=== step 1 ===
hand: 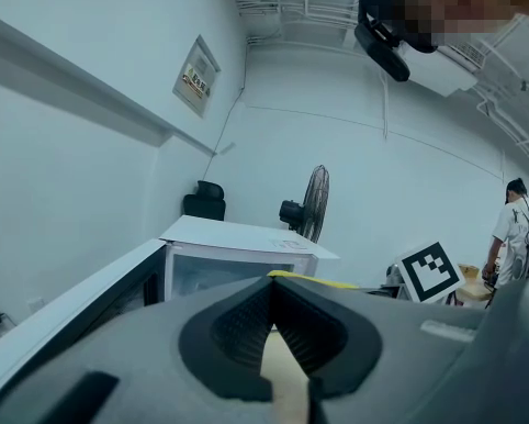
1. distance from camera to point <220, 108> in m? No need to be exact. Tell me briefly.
The depth is 1.4 m.
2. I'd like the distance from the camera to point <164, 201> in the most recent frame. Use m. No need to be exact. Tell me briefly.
About 1.2 m from the camera.
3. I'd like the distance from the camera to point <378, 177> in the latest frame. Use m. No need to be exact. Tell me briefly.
I'd estimate 1.5 m.
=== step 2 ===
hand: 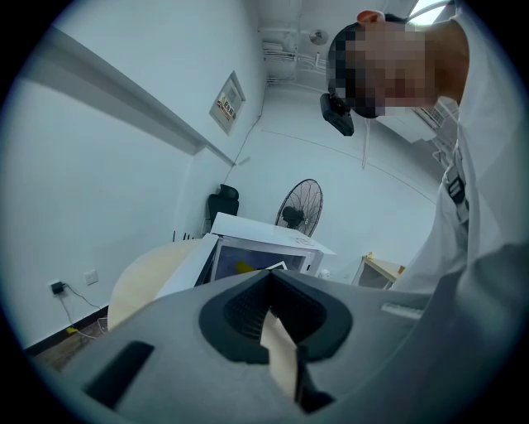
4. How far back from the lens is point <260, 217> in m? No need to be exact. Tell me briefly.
It's roughly 1.7 m from the lens.
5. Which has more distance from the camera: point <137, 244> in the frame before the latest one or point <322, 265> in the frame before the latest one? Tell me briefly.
Point <137, 244> in the frame before the latest one is more distant.
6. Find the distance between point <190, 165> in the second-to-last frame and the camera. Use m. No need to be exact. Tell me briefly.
1.4 m or so.
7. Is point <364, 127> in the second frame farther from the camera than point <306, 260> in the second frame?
yes
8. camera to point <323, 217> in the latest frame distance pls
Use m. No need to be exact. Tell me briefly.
Around 1.6 m.
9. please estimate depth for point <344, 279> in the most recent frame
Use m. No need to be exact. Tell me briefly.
About 1.7 m.
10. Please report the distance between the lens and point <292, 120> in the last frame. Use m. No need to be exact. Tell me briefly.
Close to 1.6 m.
